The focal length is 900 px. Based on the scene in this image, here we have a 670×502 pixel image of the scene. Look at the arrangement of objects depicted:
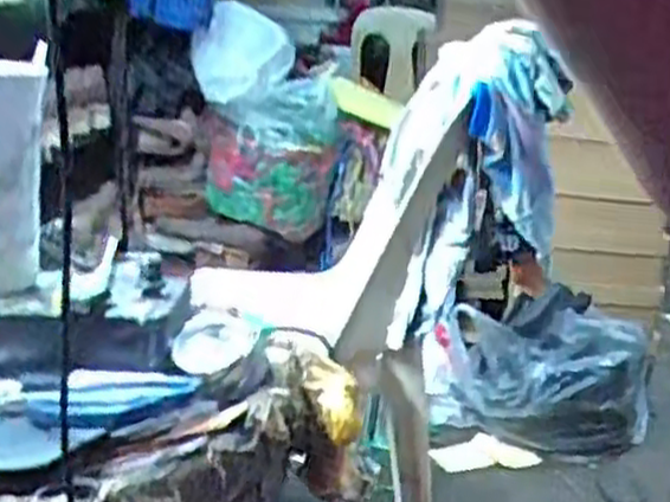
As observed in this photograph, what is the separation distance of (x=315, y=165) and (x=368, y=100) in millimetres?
375

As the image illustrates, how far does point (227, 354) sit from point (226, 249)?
1.39 m

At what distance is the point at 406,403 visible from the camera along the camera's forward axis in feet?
3.61

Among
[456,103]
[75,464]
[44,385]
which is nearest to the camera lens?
[75,464]

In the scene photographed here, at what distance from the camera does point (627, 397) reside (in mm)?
1664

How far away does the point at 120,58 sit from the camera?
1.75 meters

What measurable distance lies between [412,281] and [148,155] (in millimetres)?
949

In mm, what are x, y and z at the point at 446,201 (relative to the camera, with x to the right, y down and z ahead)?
(128, -56, 1020)

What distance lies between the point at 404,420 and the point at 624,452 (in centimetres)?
72.5

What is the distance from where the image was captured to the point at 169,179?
188.6cm

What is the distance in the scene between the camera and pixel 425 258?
1061 millimetres

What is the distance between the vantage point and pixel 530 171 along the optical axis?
988 mm

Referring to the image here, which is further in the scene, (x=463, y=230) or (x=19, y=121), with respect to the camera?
(x=463, y=230)

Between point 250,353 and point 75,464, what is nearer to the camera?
point 75,464

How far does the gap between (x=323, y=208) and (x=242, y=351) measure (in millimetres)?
1340

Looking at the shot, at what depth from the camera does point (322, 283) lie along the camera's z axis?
138.8 centimetres

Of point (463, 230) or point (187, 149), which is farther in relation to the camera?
point (187, 149)

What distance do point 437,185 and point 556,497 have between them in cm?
77.6

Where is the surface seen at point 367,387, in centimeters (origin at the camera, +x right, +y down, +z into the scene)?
(4.0, 16.5, 108.2)

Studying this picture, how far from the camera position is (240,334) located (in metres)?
0.58

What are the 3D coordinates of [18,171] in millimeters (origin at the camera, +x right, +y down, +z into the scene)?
(-192, -48, 579)

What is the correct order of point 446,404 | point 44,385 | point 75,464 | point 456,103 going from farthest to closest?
point 446,404
point 456,103
point 44,385
point 75,464

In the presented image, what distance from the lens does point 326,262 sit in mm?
2013
